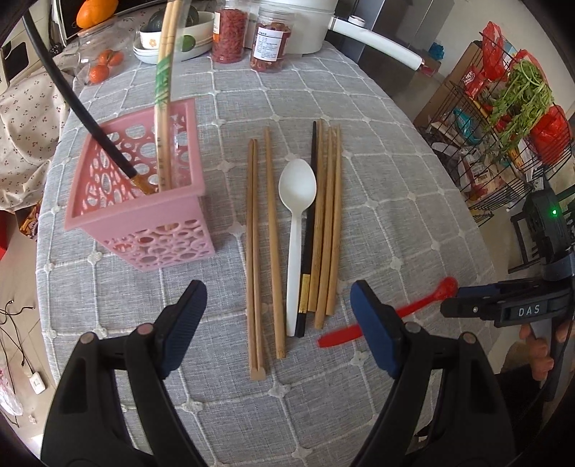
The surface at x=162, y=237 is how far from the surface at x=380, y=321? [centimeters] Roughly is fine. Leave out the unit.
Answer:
12
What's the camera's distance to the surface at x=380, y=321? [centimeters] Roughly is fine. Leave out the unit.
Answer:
7
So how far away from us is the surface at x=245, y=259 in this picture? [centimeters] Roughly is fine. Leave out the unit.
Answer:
18
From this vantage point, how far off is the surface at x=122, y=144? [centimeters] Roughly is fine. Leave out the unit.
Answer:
12
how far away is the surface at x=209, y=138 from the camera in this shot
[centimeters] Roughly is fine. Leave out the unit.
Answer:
22
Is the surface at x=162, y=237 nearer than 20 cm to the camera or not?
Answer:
yes
